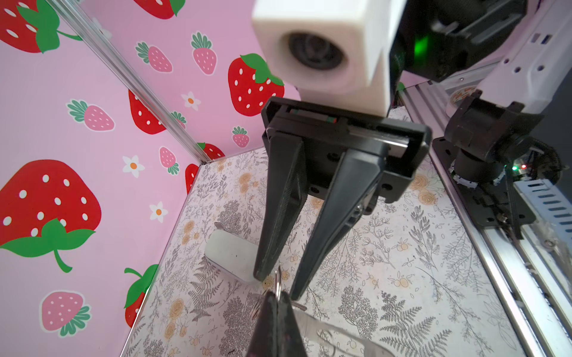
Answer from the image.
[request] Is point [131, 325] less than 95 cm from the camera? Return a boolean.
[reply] true
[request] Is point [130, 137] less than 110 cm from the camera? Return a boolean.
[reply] true
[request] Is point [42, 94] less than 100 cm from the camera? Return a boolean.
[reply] true
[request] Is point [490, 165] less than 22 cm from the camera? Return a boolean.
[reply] false
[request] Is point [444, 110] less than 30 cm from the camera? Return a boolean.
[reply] false
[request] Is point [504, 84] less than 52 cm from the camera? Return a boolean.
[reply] true
